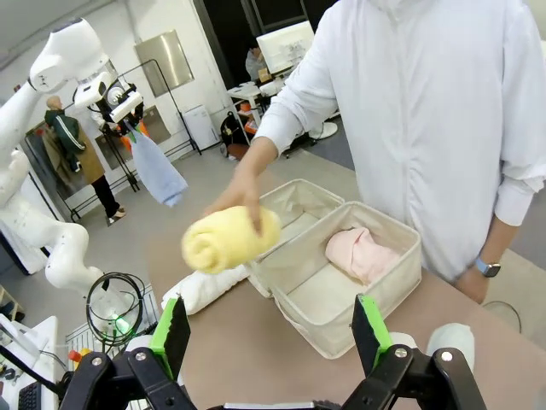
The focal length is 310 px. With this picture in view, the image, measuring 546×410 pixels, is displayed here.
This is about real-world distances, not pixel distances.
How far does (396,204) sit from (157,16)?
14.795 feet

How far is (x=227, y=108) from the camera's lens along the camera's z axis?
455.5 cm

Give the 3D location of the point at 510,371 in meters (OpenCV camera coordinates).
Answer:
(0.437, 0.292, 0.393)

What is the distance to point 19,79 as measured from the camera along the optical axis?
3.012 m

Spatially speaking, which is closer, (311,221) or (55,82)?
(55,82)

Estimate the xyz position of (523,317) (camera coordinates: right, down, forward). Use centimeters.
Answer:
(130.1, 54.5, 116.5)

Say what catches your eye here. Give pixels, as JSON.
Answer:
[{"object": "yellow roll", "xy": [231, 239]}]

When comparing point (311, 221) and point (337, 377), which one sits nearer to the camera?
point (337, 377)

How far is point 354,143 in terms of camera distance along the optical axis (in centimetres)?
65.9

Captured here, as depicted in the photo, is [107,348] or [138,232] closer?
[107,348]

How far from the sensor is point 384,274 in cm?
52.2

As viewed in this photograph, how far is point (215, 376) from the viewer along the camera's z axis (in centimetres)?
60.4

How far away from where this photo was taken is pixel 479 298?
57.1 centimetres

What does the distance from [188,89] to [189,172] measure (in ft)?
4.402

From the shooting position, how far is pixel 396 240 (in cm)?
63.9

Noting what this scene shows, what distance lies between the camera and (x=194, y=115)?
13.507ft

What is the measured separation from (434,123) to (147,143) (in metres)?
0.644

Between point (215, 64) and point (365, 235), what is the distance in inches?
170.96
